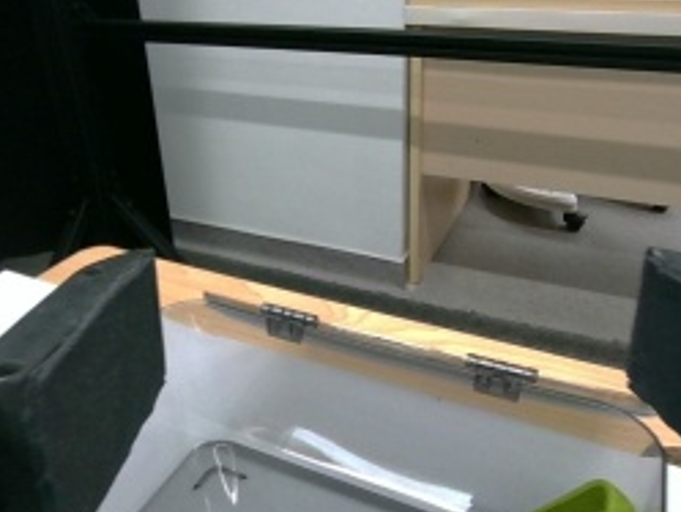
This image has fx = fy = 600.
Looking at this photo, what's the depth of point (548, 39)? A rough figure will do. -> 0.9m
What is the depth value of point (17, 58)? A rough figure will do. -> 1.3m
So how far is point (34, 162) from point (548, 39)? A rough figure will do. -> 1.2m
